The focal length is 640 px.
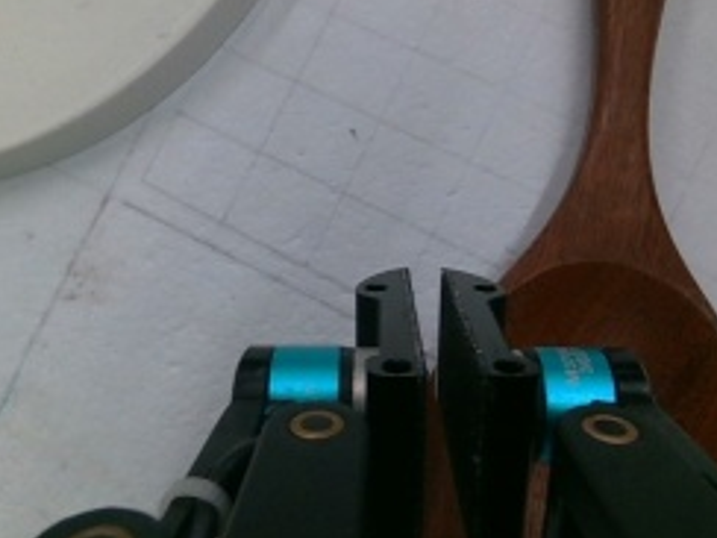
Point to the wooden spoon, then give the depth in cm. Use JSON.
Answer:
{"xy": [627, 307], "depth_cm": 12.5}

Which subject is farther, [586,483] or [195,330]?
[195,330]

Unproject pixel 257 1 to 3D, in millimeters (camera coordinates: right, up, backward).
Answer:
(-25, 67, -162)

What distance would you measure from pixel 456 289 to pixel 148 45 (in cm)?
10.2

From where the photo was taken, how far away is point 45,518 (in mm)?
151

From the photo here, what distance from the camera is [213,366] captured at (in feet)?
0.496

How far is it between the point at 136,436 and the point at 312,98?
0.092 m

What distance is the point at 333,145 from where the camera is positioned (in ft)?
0.508

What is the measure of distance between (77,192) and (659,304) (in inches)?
5.38

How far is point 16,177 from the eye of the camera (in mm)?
163

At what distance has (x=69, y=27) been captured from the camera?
0.510 feet

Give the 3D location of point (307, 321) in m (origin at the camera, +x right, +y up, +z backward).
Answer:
(-0.012, -0.013, -0.150)

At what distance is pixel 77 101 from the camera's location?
15.3 centimetres

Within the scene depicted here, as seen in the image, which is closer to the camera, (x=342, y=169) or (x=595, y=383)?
(x=595, y=383)

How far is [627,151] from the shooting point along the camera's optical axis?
0.141 metres

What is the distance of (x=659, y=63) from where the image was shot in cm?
14.9

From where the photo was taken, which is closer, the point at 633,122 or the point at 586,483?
the point at 586,483

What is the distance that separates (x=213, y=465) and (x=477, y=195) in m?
0.098
